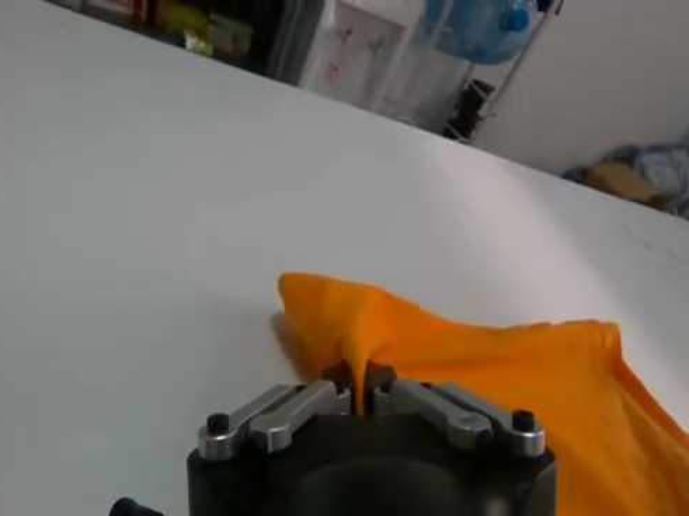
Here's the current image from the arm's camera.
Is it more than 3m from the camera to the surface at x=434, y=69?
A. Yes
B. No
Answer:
B
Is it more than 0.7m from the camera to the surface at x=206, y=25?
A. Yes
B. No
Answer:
A
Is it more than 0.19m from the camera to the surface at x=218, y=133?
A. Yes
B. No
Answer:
A
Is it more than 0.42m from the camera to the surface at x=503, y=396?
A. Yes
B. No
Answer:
B
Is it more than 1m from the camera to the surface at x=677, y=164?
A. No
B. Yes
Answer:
B
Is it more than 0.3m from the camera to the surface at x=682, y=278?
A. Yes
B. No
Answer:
A
